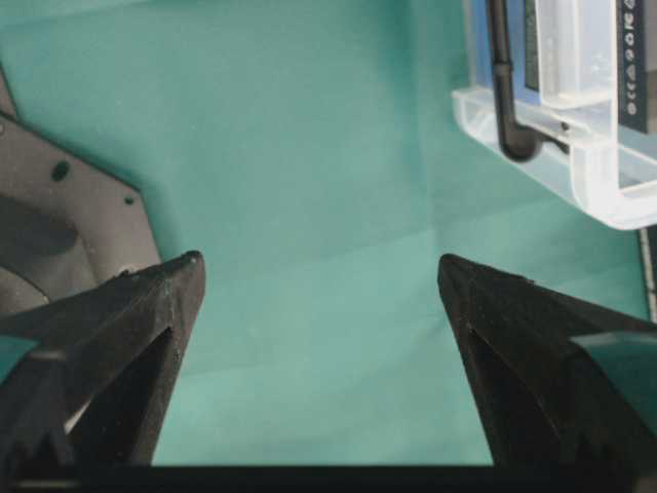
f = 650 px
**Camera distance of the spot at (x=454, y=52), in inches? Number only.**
16.1

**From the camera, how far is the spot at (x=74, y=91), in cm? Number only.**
37.7

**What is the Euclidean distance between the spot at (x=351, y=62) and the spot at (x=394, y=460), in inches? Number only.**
12.3

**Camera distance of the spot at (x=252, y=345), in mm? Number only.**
459

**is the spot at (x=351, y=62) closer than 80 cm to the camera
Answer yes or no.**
Yes

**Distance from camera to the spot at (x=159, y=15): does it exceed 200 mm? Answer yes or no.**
Yes

